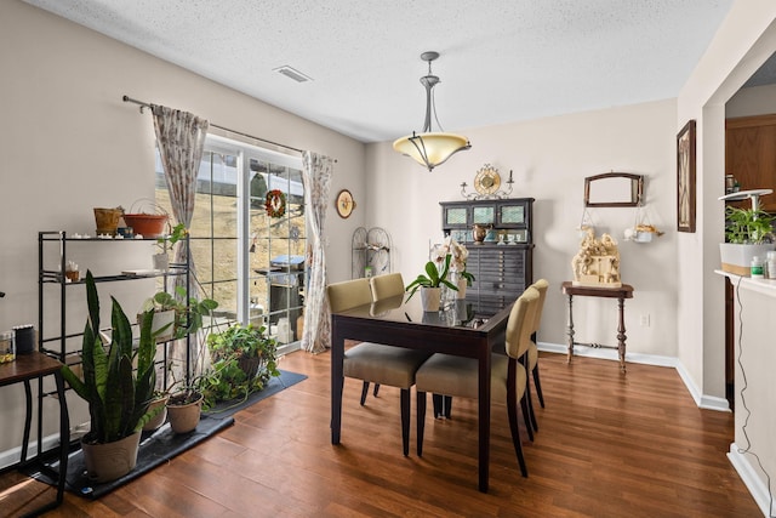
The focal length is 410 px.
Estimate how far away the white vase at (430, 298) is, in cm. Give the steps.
Edges: (430, 287), (430, 312)
Actual size ≈ 15.7 cm
Apparent size = 312 - 287 = 25 px
Depth = focal length × actual size / apparent size = 410 × 15.7 / 25 = 257.5 cm
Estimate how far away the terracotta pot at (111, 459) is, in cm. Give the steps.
Edges: (83, 450), (140, 437)
Actual size ≈ 29.6 cm
Apparent size = √((140 - 83)² + (450 - 437)²) = 58 px
Depth = focal length × actual size / apparent size = 410 × 29.6 / 58 = 209.2 cm
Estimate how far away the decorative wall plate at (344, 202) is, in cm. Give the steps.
Edges: (344, 188), (344, 219)
Actual size ≈ 37.8 cm
Apparent size = 219 - 188 = 31 px
Depth = focal length × actual size / apparent size = 410 × 37.8 / 31 = 499.9 cm
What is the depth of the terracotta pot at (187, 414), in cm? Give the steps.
Edges: (201, 398), (173, 432)
Actual size ≈ 27.4 cm
Apparent size = √((201 - 173)² + (432 - 398)²) = 44 px
Depth = focal length × actual size / apparent size = 410 × 27.4 / 44 = 255.3 cm
